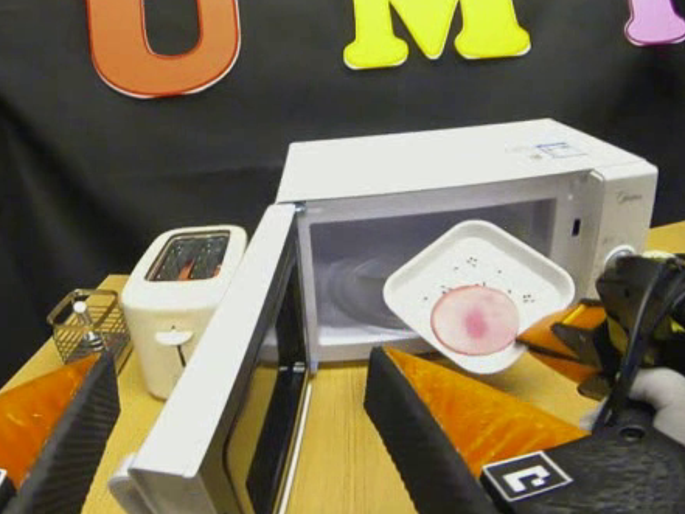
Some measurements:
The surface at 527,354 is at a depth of 54.6 centimeters.
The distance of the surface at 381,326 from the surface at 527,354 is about 17.7 centimeters.
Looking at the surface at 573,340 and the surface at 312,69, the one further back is the surface at 312,69.
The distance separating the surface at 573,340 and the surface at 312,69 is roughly 61.7 centimeters.
